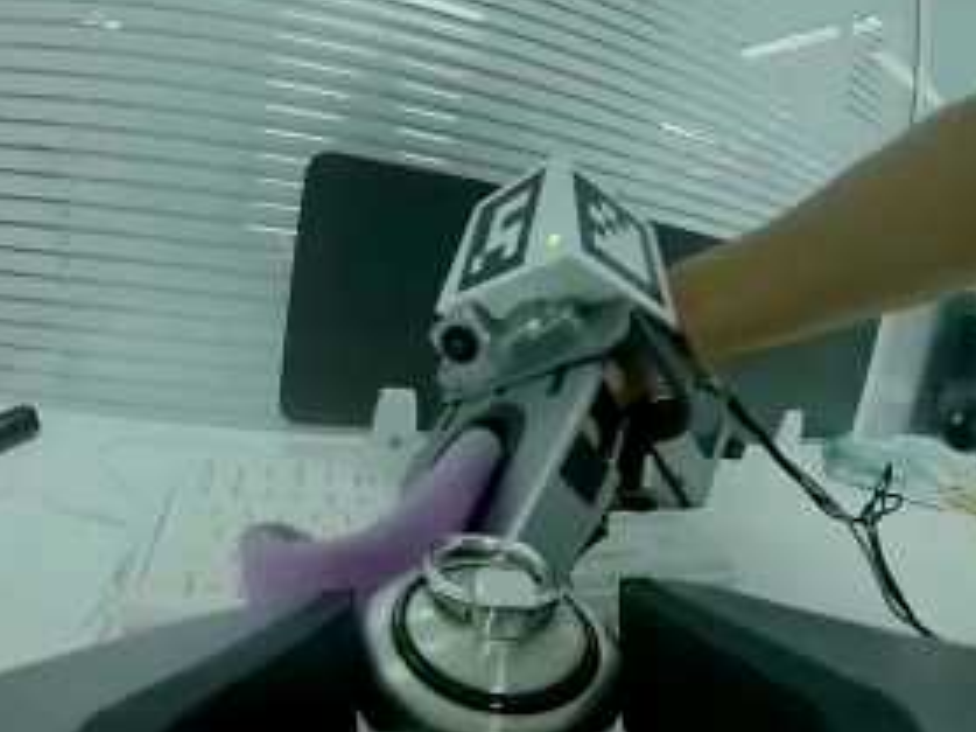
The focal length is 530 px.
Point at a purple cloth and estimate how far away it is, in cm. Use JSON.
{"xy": [292, 569], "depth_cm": 13.2}
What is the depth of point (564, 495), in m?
0.16
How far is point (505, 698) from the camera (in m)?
0.08
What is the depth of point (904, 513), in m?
0.50
